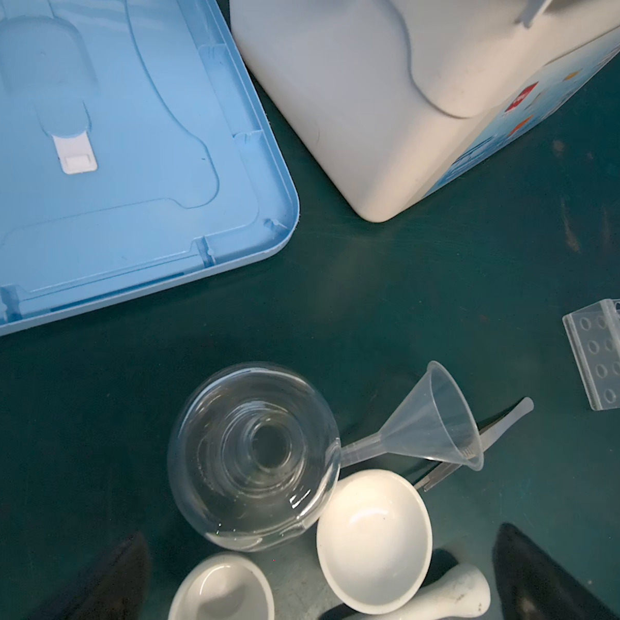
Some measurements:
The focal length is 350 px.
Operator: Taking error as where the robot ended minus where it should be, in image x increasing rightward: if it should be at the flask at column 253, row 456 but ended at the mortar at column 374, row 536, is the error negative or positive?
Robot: positive
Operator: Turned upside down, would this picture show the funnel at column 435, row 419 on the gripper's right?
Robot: no
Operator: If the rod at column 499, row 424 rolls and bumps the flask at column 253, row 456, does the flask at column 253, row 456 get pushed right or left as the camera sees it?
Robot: left
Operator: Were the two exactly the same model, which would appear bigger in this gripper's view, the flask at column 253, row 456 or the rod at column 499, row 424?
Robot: the flask
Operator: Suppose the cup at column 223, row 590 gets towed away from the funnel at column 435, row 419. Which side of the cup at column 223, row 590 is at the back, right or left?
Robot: right
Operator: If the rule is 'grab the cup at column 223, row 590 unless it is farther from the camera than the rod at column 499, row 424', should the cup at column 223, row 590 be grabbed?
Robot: yes
